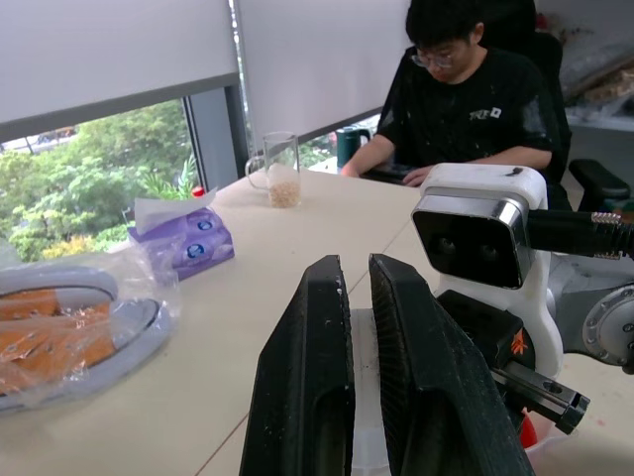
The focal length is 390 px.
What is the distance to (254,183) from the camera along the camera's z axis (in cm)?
78.6

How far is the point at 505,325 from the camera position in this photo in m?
0.157

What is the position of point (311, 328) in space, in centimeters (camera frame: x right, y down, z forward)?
(-0.1, 1.5, 6.8)

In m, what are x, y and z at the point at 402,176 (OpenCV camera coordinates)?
(0.223, -0.175, 1.039)

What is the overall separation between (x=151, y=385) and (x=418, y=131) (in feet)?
3.273

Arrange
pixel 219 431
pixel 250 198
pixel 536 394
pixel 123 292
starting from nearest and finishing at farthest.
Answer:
pixel 536 394, pixel 219 431, pixel 123 292, pixel 250 198

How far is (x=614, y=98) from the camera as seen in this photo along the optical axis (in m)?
1.308

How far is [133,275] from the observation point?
0.429 m

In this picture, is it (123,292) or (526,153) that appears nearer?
(123,292)

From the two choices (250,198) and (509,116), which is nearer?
(250,198)

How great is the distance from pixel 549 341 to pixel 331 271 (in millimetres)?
132

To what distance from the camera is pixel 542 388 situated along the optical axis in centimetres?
14.2

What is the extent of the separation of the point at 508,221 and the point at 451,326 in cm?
8.1

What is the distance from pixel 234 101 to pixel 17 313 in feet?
2.923

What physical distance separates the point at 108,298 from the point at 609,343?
423 mm

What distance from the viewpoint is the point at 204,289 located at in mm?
490

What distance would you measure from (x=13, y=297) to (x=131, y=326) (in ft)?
0.326

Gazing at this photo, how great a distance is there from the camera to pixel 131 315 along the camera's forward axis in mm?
384

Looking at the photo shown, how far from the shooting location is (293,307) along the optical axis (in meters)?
0.078

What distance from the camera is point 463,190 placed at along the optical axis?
0.153 metres

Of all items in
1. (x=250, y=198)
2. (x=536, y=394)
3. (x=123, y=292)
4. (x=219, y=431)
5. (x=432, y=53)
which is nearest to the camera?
(x=536, y=394)

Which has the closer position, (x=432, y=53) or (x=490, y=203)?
(x=490, y=203)

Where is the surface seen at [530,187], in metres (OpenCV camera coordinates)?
(0.075, -0.019, 0.138)
